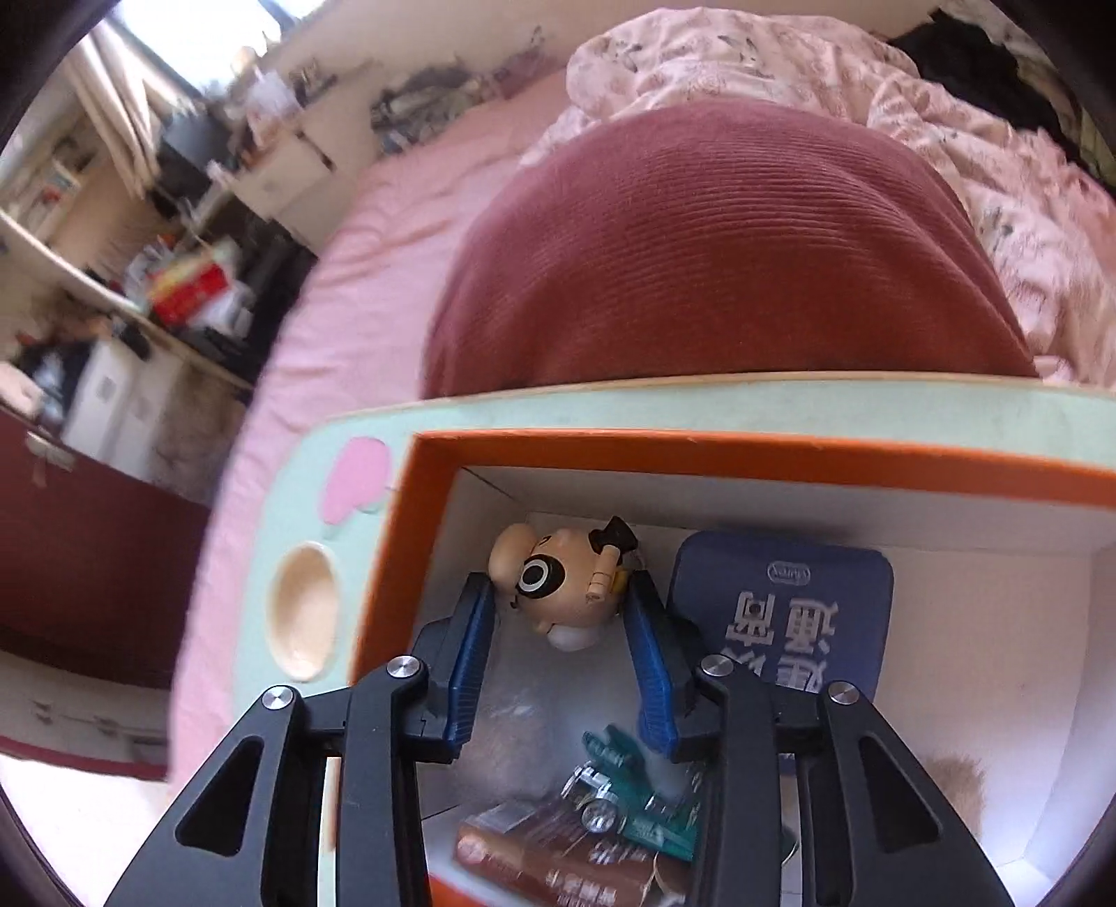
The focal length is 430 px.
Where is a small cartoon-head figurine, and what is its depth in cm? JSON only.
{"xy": [559, 582], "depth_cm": 10.4}
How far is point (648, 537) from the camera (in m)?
0.15
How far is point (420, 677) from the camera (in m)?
0.07
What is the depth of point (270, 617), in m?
0.22
